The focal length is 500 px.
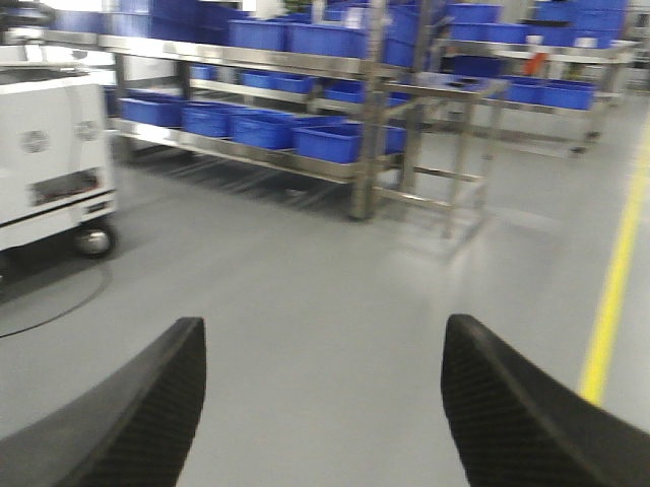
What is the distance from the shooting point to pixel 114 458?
69 mm

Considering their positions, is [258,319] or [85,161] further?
[85,161]

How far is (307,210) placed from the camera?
3.13 metres

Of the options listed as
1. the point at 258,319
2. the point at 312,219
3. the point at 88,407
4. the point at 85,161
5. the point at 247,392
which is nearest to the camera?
the point at 88,407

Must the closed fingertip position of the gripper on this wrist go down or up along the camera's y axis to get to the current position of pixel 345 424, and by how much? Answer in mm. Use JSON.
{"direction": "down", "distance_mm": 559}

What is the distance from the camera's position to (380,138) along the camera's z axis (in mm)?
2865

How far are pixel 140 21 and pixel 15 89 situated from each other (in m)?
1.60

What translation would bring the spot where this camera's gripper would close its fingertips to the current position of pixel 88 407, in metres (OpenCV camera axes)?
(-0.037, -0.002, -0.041)

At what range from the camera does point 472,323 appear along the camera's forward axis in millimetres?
112

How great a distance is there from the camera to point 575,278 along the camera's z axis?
241.0cm

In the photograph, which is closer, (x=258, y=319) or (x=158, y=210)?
(x=258, y=319)

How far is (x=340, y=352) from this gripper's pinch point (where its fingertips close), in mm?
1759

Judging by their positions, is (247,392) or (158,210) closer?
(247,392)

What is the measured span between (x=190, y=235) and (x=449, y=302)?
4.659ft

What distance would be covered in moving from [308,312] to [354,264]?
0.50 metres

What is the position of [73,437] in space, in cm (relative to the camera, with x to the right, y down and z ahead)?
(-3.5, 2.9, 6.9)

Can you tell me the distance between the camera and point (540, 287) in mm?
2318

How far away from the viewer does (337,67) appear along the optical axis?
271.8 cm

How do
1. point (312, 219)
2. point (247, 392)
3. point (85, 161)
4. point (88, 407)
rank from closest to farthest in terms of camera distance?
point (88, 407) < point (247, 392) < point (85, 161) < point (312, 219)

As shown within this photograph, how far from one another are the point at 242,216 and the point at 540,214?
1851 mm

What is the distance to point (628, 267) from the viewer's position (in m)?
2.54

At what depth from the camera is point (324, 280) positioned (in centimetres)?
232.1

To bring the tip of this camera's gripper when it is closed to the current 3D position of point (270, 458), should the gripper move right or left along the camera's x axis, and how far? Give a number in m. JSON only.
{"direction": "left", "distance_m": 0.153}

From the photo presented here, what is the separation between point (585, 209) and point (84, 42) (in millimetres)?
3538

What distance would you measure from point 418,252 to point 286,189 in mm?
1214

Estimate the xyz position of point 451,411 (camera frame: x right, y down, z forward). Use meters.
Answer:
(0.028, 0.042, 0.115)

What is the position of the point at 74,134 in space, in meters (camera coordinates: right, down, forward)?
(-1.074, -0.400, 2.163)
